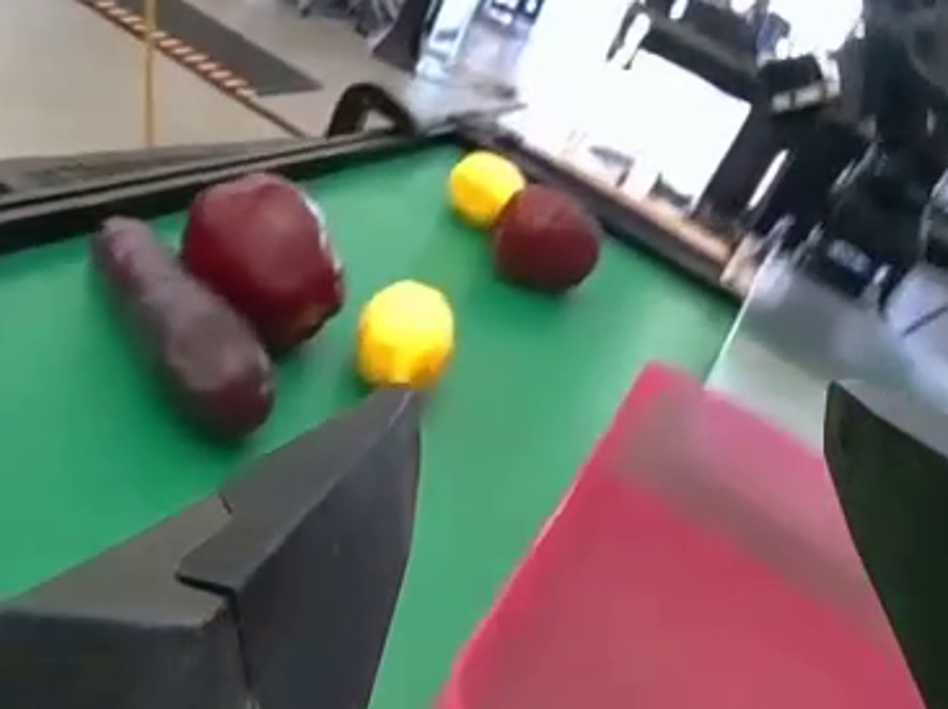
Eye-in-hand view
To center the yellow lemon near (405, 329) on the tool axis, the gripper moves 8 centimeters to the left and 10 centimeters down.
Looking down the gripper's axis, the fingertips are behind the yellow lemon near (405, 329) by 27 centimeters.
